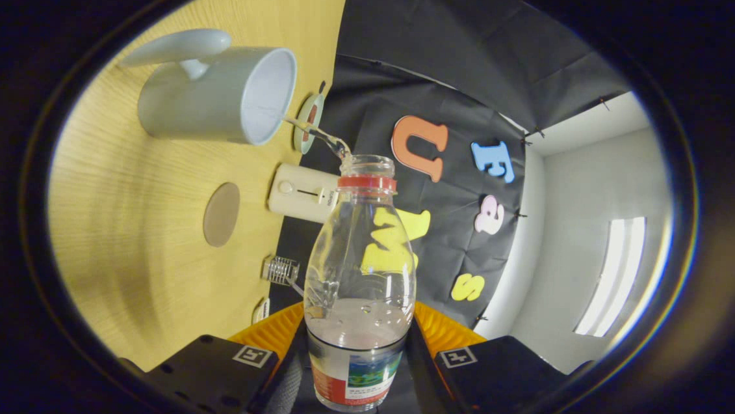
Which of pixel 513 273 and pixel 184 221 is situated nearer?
pixel 184 221

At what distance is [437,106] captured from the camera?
0.93 m

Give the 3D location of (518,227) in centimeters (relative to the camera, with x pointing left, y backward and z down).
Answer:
(-112.9, -128.8, 15.6)

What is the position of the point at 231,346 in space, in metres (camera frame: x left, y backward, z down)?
(0.055, -0.055, 0.065)

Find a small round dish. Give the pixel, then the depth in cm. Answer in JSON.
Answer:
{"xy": [312, 118], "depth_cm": 54.4}

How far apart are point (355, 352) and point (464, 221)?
112.2 cm

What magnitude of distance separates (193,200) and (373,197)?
0.554 feet

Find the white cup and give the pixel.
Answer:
(216,91)

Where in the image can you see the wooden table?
(123, 235)

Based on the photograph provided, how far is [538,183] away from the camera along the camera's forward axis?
1.39m

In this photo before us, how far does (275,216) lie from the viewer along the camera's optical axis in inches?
21.27

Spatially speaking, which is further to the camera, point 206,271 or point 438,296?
point 438,296

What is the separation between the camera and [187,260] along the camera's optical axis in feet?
0.48

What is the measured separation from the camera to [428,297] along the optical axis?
1045 mm

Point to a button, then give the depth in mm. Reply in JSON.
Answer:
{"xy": [285, 187], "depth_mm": 421}

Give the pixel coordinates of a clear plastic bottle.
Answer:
(360, 268)

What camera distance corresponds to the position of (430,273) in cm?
103.2

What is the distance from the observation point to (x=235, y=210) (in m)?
0.26

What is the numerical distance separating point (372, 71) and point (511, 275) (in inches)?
70.23

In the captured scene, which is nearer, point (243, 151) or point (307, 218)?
point (243, 151)

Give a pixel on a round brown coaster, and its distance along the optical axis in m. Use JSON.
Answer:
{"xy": [222, 215], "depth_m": 0.220}

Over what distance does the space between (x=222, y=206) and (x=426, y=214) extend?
0.89m

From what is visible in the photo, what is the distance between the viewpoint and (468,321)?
1.19 meters
